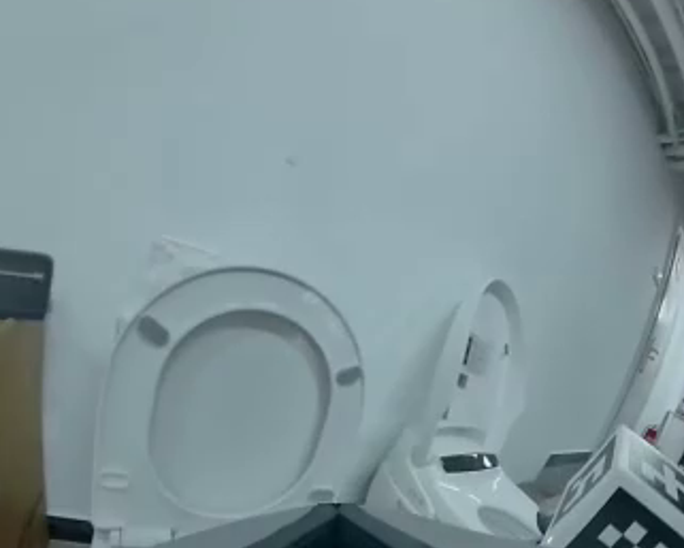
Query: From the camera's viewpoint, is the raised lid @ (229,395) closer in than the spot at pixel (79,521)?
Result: Yes.
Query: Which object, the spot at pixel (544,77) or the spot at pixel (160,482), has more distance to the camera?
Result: The spot at pixel (544,77).
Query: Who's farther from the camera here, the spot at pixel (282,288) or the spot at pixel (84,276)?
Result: The spot at pixel (84,276).
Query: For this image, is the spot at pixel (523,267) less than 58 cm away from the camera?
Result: No.
